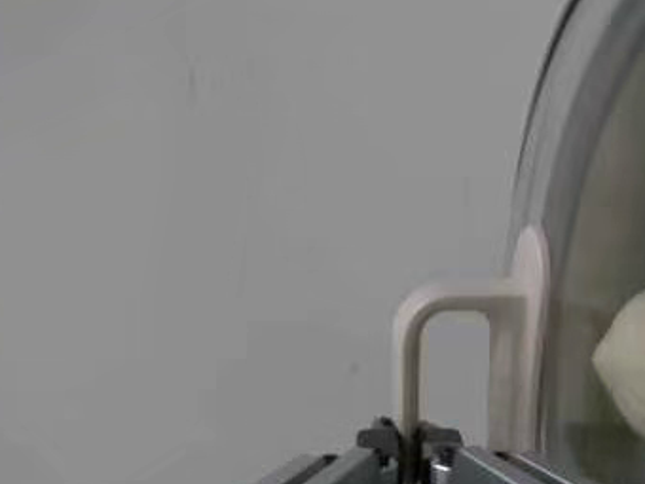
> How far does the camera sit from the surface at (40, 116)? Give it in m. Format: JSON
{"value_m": 0.51}
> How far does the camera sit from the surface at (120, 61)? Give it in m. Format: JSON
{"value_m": 0.50}
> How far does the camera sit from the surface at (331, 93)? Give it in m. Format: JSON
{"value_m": 0.49}
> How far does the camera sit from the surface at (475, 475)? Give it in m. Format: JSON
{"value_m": 0.18}
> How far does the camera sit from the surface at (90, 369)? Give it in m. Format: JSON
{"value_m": 0.53}
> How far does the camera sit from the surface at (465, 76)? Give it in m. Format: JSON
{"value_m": 0.48}
